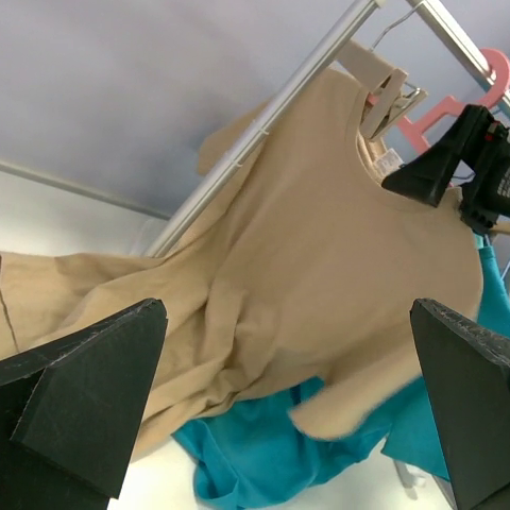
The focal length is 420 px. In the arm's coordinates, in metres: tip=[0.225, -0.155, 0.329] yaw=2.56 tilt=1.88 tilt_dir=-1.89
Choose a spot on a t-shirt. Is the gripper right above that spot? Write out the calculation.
T-shirt: at (290, 286)
Where the gripper would land: below the image
Error right in the image: about 0.115 m
Error up in the image: about 0.341 m
Image right, in the arm's axes = (cos(yaw), sin(yaw)) = (cos(2.56), sin(2.56)) = (-0.836, 0.549)
Image up, in the arm's axes = (-sin(yaw), cos(yaw)) = (-0.549, -0.836)
Move = error right * image right + error up * image up = 0.115 * (-0.836, 0.549) + 0.341 * (-0.549, -0.836) = (-0.283, -0.222) m
Target = tip + move = (0.225, -0.155) + (-0.283, -0.222) = (-0.058, -0.377) m
Length of the move = sqrt((-0.283)^2 + (-0.222)^2) = 0.360 m
Lined up (within 0.02 m)? 0.360 >= 0.02, so no
